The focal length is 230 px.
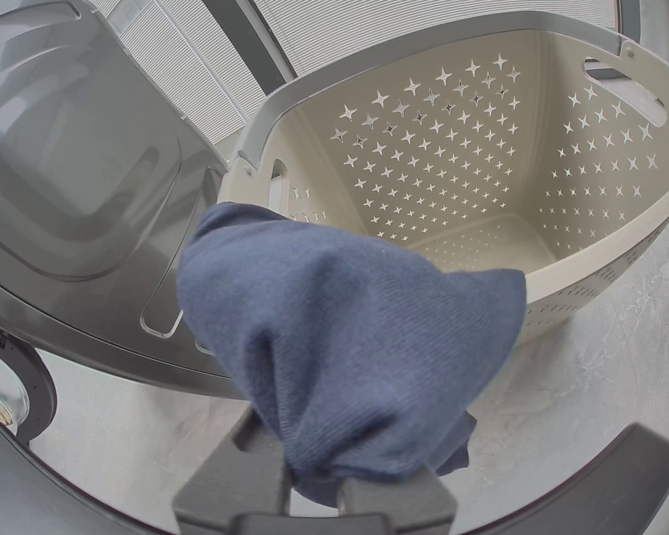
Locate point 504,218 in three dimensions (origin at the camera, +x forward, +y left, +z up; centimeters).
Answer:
(38.3, -32.3, 8.4)

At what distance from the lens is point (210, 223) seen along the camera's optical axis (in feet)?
0.330

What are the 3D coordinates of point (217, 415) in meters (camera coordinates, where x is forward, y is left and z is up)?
(0.421, 0.242, -0.328)

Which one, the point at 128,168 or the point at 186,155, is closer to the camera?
the point at 128,168

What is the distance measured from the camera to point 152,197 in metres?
0.230

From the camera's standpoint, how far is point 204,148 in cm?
33.3

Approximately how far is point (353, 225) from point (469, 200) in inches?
8.06

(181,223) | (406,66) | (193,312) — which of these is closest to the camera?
(193,312)

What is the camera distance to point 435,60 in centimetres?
18.1

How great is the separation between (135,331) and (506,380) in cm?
47.6

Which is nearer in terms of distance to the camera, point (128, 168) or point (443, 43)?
point (443, 43)

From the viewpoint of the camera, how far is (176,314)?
24.4cm

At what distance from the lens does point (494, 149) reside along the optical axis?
0.273 m

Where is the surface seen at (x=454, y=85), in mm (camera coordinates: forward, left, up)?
(203, -143, 201)

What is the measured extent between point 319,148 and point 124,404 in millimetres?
944

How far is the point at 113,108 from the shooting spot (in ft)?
0.555

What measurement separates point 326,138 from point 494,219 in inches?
13.76

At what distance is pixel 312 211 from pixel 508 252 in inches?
13.76

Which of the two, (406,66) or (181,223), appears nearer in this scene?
(406,66)

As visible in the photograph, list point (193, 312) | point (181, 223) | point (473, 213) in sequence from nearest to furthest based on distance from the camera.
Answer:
1. point (193, 312)
2. point (181, 223)
3. point (473, 213)

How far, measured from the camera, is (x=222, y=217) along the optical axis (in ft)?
0.337

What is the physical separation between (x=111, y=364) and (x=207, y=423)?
0.367 metres

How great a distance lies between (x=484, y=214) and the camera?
38.6cm
